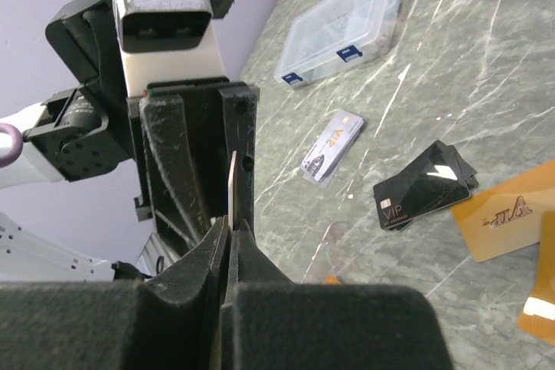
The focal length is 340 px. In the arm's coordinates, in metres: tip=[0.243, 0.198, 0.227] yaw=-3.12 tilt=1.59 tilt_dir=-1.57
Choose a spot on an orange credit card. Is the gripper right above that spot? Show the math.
Orange credit card: at (499, 216)
Spot straight below the gripper: (460, 329)
Error right in the picture ~ 0.061 m
Error up in the picture ~ 0.070 m
Picture right, in the arm's axes = (cos(yaw), sin(yaw)) = (cos(-3.12), sin(-3.12)) = (-1.000, -0.022)
Picture up, in the arm's axes = (-sin(yaw), cos(yaw)) = (0.022, -1.000)
Move = error right * picture right + error up * picture up = 0.061 * (-1.000, -0.022) + 0.070 * (0.022, -1.000) = (-0.059, -0.071) m
New position = tip + move = (0.243, 0.198) + (-0.059, -0.071) = (0.184, 0.127) m
Length of the move = sqrt((-0.059)**2 + (-0.071)**2) = 0.092 m
Lined up (within 0.02 m)? 0.092 >= 0.02, so no
